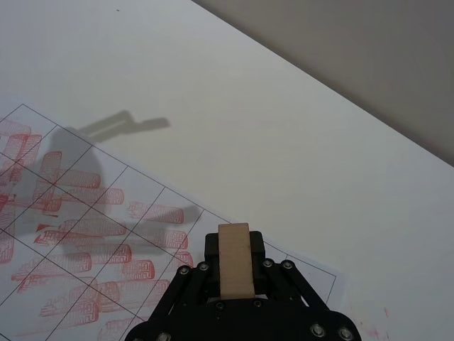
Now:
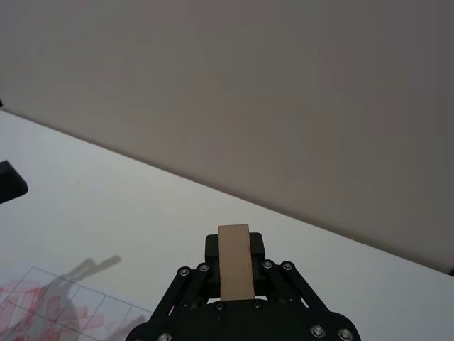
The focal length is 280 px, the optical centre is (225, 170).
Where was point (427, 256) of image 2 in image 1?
out of view
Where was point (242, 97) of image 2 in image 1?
out of view
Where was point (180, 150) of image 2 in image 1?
out of view
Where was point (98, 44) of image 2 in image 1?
out of view
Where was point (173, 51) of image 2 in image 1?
out of view
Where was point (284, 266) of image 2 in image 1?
on the gripper
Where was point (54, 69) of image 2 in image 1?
out of view
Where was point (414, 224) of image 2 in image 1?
out of view
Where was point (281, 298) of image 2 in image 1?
on the gripper
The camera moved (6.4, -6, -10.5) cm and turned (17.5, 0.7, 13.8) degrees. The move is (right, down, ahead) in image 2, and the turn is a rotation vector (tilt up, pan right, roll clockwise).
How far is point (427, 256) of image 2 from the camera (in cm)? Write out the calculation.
Same point in image 1: out of view, so can't triangulate
Estimated depth ≈ 31.3 cm
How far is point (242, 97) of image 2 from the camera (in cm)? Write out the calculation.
Same point in image 1: out of view, so can't triangulate
Estimated depth ≈ 32.2 cm
